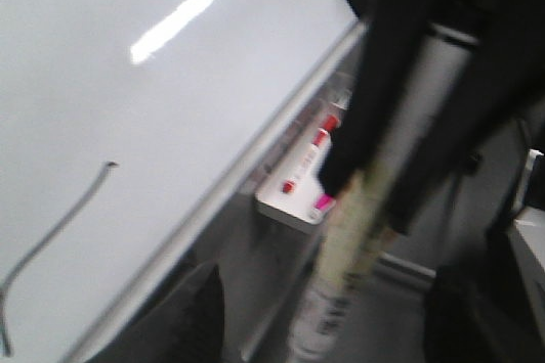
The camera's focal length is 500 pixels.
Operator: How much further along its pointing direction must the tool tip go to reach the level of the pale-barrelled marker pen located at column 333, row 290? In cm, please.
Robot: 2.3 centimeters.
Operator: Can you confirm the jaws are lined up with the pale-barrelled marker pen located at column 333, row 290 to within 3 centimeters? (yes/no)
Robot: Yes.
